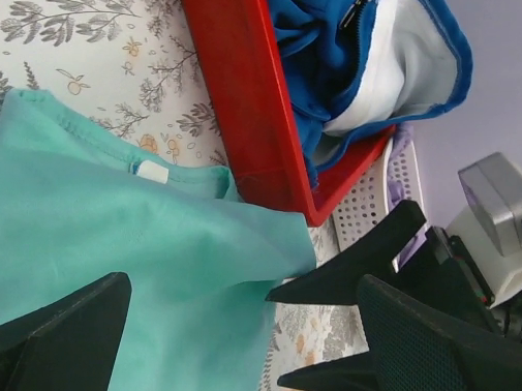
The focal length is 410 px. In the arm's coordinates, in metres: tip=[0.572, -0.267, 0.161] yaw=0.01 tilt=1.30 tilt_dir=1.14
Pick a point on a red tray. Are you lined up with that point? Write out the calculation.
Red tray: at (227, 16)
Spot straight below the gripper: (36, 286)
Offset right in the image: about 0.098 m
Offset up in the image: about 0.209 m
Image right, in the arm's axes = (cos(yaw), sin(yaw)) = (cos(0.01), sin(0.01)) = (1.000, 0.010)
Image up, in the arm's axes = (-sin(yaw), cos(yaw)) = (-0.010, 1.000)
Move = offset right * image right + offset up * image up = 0.098 * (1.000, 0.010) + 0.209 * (-0.010, 1.000) = (0.096, 0.210) m
Goal = tip + move = (0.572, -0.267) + (0.096, 0.210) = (0.668, -0.057) m
Distance to move = sqrt(0.096^2 + 0.210^2) = 0.231 m
Lined up (within 0.02 m)? 0.231 >= 0.02, so no
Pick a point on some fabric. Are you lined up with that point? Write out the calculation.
Fabric: at (58, 214)
Spot straight below the gripper: (36, 286)
Offset right in the image: about -0.024 m (measured parallel to the ground, though from here the point appears right of the landing spot)
Offset up in the image: about 0.030 m
Image right, in the arm's axes = (cos(yaw), sin(yaw)) = (cos(0.01), sin(0.01)) = (1.000, 0.010)
Image up, in the arm's axes = (-sin(yaw), cos(yaw)) = (-0.010, 1.000)
Move = offset right * image right + offset up * image up = -0.024 * (1.000, 0.010) + 0.030 * (-0.010, 1.000) = (-0.024, 0.030) m
Goal = tip + move = (0.572, -0.267) + (-0.024, 0.030) = (0.548, -0.237) m
Distance to move = sqrt((-0.024)^2 + 0.030^2) = 0.038 m
Lined up (within 0.02 m)? 0.038 >= 0.02, so no
